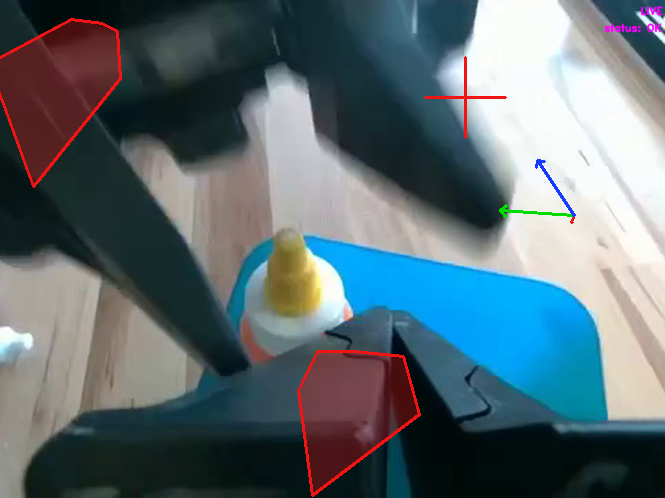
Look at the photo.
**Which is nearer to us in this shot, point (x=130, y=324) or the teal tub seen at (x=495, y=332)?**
the teal tub seen at (x=495, y=332)

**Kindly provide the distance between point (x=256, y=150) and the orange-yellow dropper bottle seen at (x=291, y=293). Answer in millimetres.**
203 mm

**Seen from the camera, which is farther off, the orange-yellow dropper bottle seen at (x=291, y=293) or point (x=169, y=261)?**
the orange-yellow dropper bottle seen at (x=291, y=293)

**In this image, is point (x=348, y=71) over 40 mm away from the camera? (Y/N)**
Y

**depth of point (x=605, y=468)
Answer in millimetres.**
35 mm

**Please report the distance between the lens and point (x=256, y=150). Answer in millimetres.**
289 mm

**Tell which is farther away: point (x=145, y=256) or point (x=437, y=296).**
point (x=437, y=296)

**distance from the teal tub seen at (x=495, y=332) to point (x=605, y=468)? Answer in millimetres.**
120 mm

